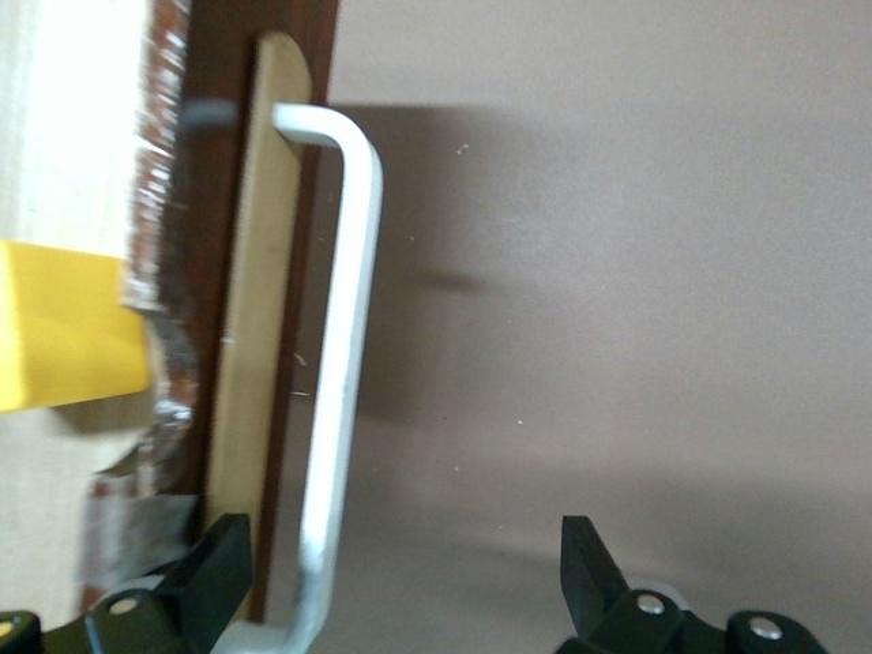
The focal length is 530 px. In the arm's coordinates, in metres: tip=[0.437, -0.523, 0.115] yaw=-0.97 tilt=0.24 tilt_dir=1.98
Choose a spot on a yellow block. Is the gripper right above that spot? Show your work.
Yellow block: pixel (71, 346)
Spot straight below the gripper: (477, 437)
Error right in the image ≈ -0.102 m
Error up in the image ≈ 0.060 m
Image right, in the arm's axes = (cos(yaw), sin(yaw)) = (cos(-0.97), sin(-0.97)) = (0.565, -0.825)
Image up, in the arm's axes = (-sin(yaw), cos(yaw)) = (0.825, 0.565)
Move = error right × image right + error up × image up = -0.102 × (0.565, -0.825) + 0.060 × (0.825, 0.565) = (-0.008, 0.118) m
New position = tip + move = (0.437, -0.523) + (-0.008, 0.118) = (0.429, -0.405) m
Length of the move = √((-0.008)² + 0.118²) = 0.118 m
Lined up (within 0.02 m)? 0.118 ≥ 0.02, so no
